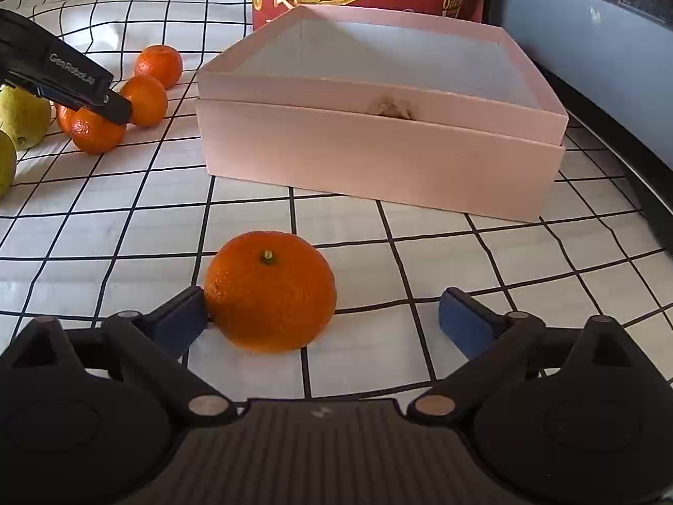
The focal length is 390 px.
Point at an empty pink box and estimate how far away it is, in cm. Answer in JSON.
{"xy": [380, 112], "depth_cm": 18.2}
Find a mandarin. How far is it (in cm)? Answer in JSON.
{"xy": [271, 298], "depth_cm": 11.1}
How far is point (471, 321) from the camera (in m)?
0.105
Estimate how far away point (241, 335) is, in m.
0.113
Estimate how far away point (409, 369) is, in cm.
13.6
